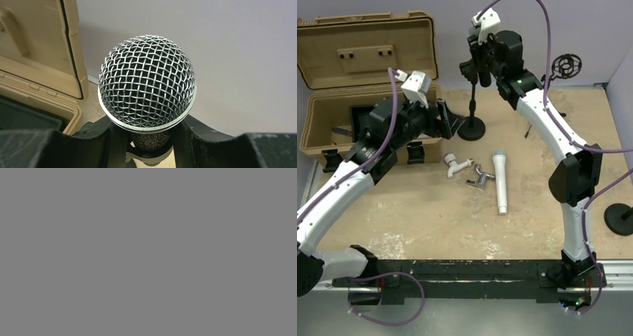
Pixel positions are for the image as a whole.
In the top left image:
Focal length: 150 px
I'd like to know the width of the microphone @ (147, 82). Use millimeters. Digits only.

56

